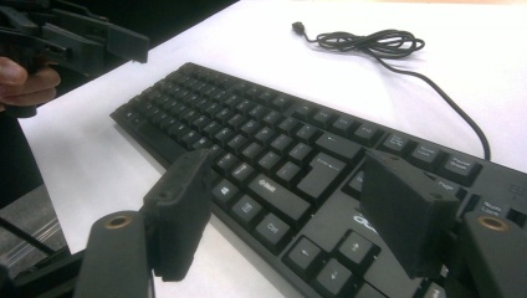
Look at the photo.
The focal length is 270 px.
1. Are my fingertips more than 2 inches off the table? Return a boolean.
True.
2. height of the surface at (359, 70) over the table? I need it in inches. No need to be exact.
0 inches.
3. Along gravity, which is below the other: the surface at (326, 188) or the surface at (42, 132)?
The surface at (42, 132).
